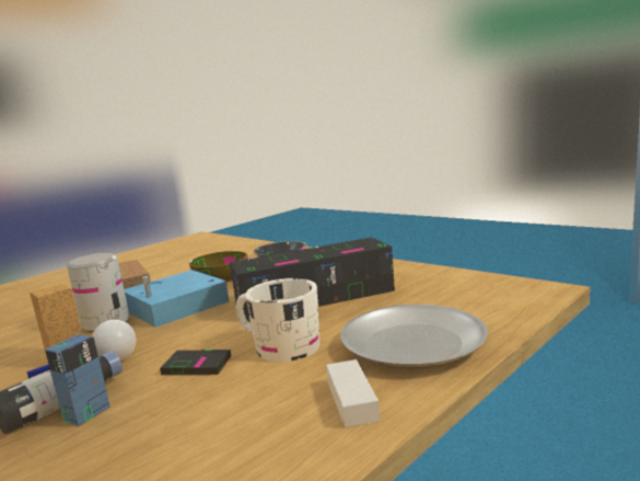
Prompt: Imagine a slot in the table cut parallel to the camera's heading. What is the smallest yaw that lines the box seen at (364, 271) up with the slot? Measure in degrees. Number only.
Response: 74

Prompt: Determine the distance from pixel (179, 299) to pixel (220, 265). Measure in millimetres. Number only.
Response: 151

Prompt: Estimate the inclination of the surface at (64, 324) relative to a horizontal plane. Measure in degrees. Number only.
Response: 90

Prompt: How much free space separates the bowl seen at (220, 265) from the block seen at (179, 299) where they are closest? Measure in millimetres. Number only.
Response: 8

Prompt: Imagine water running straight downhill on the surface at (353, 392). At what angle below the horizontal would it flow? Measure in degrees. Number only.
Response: 0

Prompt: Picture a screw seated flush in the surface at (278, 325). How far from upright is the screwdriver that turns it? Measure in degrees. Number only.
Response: 87

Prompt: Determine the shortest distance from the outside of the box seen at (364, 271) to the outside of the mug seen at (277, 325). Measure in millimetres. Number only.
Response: 69

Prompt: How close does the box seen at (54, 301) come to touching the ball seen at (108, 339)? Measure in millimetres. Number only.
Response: 28

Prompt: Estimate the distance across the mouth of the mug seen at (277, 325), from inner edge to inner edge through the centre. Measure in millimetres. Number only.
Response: 81

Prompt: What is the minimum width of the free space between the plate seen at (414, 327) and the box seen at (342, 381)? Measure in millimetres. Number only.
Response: 15

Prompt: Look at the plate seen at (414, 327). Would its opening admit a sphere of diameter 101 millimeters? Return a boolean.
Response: True

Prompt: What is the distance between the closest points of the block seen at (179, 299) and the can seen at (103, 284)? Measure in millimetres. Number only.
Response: 9

